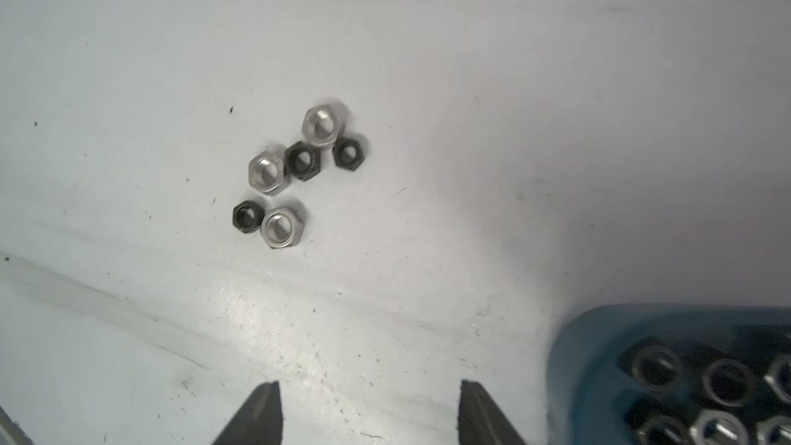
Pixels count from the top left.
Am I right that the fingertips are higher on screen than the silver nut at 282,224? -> No.
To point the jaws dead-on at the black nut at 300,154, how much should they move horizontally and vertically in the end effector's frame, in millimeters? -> 50 mm to the left, 10 mm up.
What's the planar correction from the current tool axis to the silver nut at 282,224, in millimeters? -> 60 mm to the left, 25 mm down.
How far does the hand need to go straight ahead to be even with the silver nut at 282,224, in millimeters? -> About 131 mm.
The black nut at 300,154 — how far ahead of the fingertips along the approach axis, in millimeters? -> About 153 mm.
